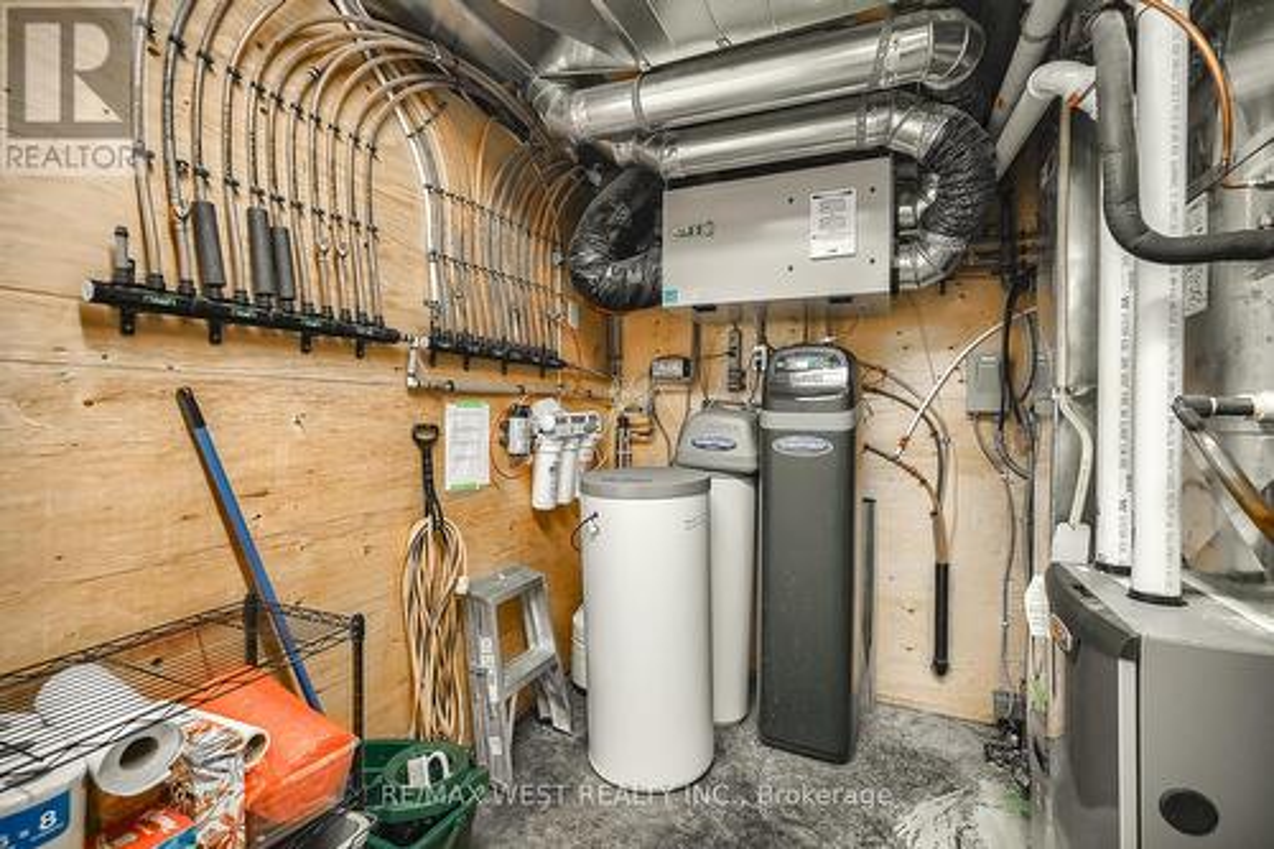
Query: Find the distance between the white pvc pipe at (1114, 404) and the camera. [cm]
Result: 109.9 centimetres
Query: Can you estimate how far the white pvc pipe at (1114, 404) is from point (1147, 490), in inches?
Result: 7.4 inches
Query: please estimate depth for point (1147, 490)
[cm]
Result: 97.0 centimetres
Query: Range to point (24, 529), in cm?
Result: 105.3 centimetres
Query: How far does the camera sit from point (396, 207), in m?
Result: 1.640 metres
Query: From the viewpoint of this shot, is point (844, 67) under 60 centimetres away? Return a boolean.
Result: false
